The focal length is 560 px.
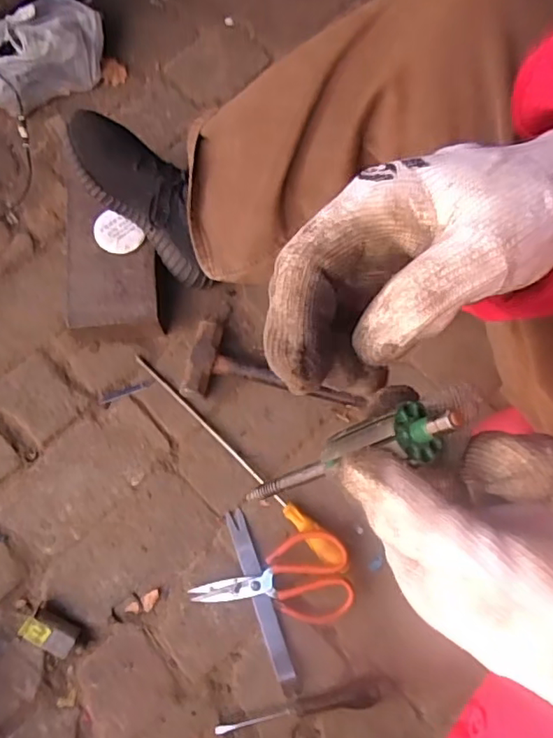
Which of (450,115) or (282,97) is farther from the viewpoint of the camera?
(282,97)

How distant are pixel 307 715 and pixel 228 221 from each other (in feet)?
1.89

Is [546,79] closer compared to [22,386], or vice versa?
[546,79]

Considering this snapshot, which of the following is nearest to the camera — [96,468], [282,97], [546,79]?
[546,79]

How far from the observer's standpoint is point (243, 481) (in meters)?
0.73

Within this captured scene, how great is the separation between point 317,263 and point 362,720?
63.7 centimetres

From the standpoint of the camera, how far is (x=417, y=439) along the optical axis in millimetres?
197

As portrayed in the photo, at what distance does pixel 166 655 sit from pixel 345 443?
0.57m

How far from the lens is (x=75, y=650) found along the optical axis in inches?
25.75

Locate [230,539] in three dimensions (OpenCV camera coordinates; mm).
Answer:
(-59, 219, 701)

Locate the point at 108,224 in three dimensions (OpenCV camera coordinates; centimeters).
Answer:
(-22.1, -18.8, 74.6)

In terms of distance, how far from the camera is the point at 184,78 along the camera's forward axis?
89.3 centimetres

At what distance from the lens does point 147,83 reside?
88.2 centimetres

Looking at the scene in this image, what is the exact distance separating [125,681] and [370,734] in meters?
0.30

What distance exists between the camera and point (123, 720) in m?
0.64

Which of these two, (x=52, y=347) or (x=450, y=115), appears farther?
(x=52, y=347)

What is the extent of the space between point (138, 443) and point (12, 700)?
0.34 meters

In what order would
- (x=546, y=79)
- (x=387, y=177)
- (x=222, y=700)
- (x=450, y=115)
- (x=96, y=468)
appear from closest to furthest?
(x=387, y=177), (x=546, y=79), (x=450, y=115), (x=222, y=700), (x=96, y=468)

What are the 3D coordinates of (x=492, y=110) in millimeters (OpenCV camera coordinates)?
(148, -176, 401)

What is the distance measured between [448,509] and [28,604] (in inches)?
25.90

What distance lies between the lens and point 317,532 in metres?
0.68

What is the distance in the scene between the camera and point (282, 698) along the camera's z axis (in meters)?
0.65

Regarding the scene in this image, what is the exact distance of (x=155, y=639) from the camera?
667 millimetres
